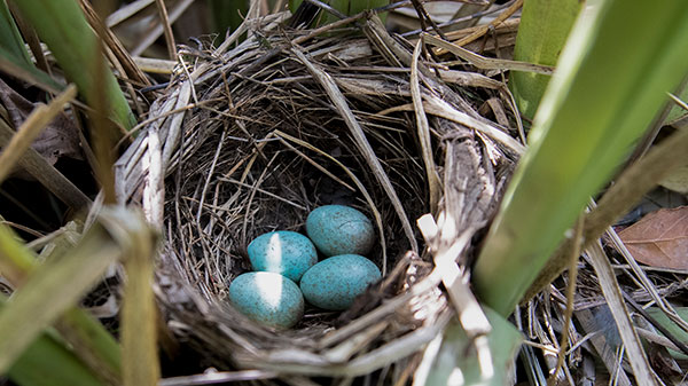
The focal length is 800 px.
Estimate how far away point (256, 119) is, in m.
0.314
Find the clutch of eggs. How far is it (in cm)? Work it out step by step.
Location: (305, 268)
Endpoints: (236, 307), (373, 231)
Span in the image = √((373 - 236)² + (307 - 231)²) = 157 px
Physical span ≈ 5.7 cm
Distance from the camera = focal length × physical span / span in the image = 800 × 5.7 / 157 = 29.0 cm
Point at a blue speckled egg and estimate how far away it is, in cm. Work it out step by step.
Location: (338, 281)
Endpoints: (304, 293), (376, 266)
Span in the image = √((376 - 304)² + (293 - 266)²) = 77 px
Physical span ≈ 2.8 cm
Distance from the camera = focal length × physical span / span in the image = 800 × 2.8 / 77 = 29.1 cm
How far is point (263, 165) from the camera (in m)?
0.329
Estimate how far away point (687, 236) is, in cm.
28.8
